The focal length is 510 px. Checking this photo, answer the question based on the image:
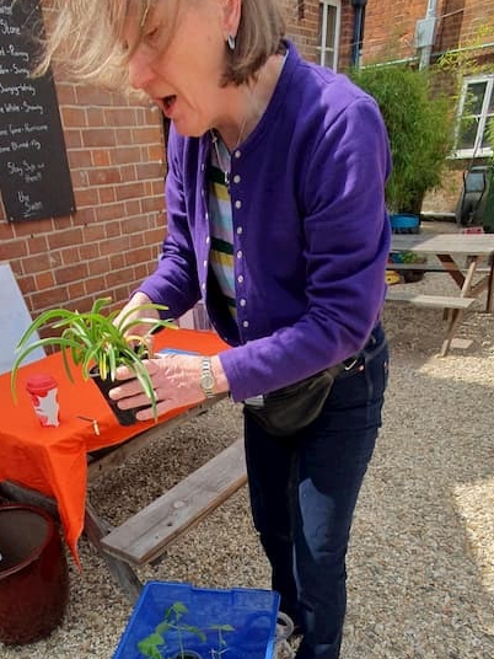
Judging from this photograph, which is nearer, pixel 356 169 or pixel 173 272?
pixel 356 169

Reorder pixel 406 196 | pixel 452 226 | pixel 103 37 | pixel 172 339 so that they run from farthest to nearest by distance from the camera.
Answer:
pixel 452 226 → pixel 406 196 → pixel 172 339 → pixel 103 37

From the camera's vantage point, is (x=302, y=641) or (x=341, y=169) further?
(x=302, y=641)

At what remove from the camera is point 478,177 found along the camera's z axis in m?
8.38

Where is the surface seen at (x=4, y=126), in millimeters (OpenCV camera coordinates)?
(-1342, -1114, 2786)

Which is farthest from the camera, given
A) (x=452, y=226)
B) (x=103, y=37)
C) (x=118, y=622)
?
(x=452, y=226)

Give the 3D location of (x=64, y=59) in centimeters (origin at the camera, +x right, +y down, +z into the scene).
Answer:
(-39, -57, 109)

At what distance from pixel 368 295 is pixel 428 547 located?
6.35 ft

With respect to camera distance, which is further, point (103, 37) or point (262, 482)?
point (262, 482)

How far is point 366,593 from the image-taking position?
218 centimetres

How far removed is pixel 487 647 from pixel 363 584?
501 millimetres

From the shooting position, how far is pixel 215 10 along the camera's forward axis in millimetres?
947

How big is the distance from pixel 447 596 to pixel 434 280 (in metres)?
5.37

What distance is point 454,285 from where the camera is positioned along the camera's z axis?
6607 mm

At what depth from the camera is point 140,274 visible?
3845 millimetres

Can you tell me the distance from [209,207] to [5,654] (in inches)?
75.9

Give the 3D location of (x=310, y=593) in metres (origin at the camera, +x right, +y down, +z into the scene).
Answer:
(0.18, 0.75, 1.41)

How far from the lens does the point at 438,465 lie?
314 centimetres

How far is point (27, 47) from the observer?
2.84 m

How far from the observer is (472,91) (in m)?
9.52

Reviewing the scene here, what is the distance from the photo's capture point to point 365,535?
8.33 feet

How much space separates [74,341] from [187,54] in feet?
2.27

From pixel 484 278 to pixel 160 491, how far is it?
438 cm
